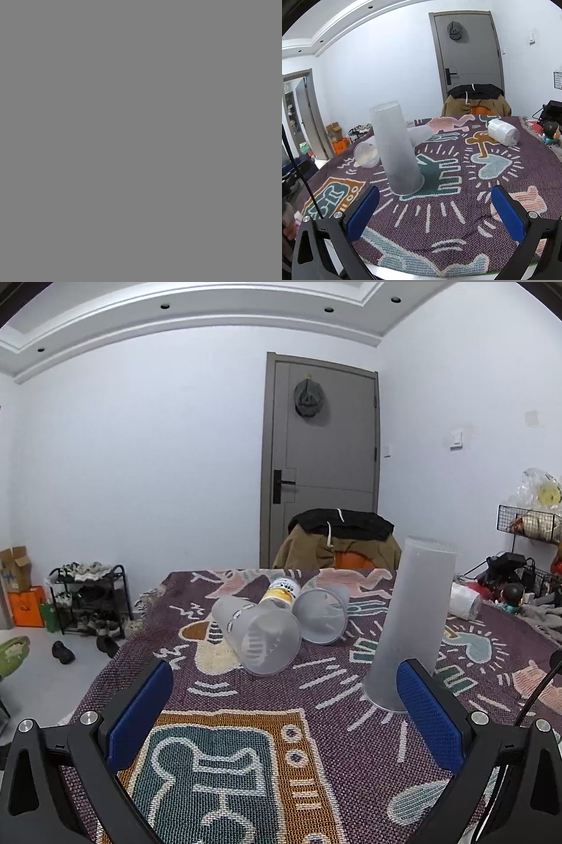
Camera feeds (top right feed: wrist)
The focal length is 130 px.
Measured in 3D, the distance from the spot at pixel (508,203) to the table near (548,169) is 28.4 centimeters.
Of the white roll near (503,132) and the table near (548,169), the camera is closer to the table.
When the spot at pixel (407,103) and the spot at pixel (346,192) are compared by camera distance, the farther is the spot at pixel (407,103).
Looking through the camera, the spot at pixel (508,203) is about 7.0 centimeters away.
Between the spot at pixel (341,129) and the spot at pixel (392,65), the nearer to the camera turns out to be the spot at pixel (392,65).
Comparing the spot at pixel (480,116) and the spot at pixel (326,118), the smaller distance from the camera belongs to the spot at pixel (480,116).
